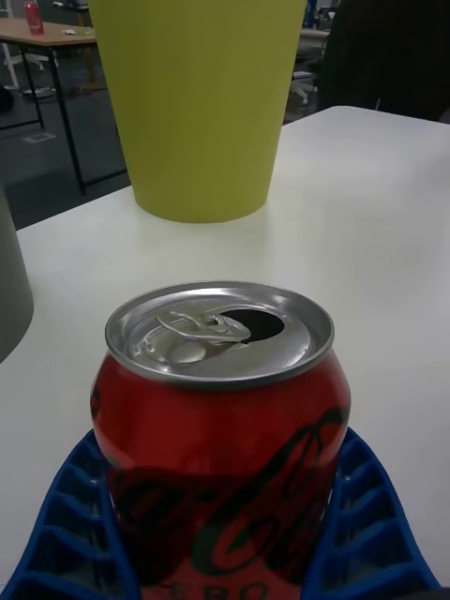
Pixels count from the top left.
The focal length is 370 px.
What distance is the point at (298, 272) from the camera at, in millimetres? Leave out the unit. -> 327
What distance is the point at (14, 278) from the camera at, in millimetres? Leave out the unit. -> 241
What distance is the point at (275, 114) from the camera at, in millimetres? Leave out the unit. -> 352
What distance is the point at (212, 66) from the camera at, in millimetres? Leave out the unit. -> 287
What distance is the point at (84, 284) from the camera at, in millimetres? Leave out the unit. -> 306
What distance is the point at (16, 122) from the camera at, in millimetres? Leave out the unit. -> 3047
